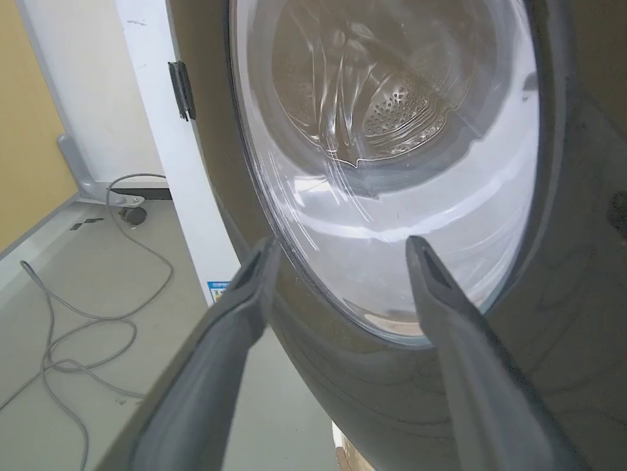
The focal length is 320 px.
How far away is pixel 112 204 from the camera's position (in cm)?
107.5

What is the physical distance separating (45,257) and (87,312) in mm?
310

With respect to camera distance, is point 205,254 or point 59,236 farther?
point 59,236

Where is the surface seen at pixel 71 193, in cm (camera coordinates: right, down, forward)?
(-72.7, -12.6, 102.0)

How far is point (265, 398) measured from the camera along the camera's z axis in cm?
57.1

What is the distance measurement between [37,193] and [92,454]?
71.5cm

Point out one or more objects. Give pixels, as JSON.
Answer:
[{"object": "door", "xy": [586, 294]}]

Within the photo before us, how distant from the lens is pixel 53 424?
1.861ft

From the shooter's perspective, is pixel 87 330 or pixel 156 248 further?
pixel 156 248

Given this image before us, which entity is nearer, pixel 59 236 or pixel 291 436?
pixel 291 436

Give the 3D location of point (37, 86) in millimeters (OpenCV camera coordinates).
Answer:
(-724, -392, 869)

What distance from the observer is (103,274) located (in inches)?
34.00

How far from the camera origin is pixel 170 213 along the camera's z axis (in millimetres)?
1079

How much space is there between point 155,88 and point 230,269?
11.98 inches

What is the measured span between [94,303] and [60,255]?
0.268m

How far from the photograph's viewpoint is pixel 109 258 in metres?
0.919

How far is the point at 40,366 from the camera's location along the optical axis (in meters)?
0.660

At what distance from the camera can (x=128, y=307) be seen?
769 millimetres
